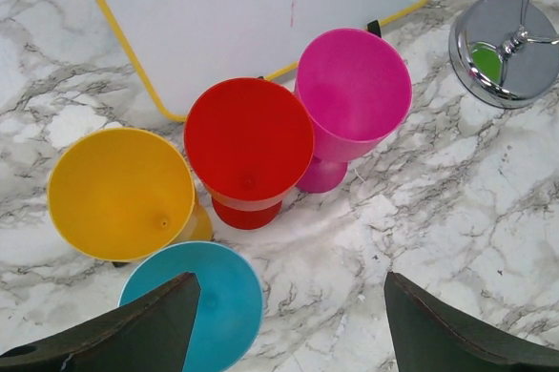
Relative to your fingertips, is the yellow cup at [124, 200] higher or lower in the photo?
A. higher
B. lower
A.

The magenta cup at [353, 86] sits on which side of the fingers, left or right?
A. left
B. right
B.

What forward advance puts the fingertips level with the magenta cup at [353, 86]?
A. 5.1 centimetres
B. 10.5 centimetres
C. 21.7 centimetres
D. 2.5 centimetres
C.

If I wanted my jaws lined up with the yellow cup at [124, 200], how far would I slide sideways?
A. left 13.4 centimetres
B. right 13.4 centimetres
A.

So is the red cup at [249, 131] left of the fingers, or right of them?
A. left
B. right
A.

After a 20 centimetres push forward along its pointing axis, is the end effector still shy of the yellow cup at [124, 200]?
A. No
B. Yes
A.

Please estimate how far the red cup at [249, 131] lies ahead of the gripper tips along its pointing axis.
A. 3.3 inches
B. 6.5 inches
B.

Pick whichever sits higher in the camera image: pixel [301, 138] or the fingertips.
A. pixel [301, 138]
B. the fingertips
A.

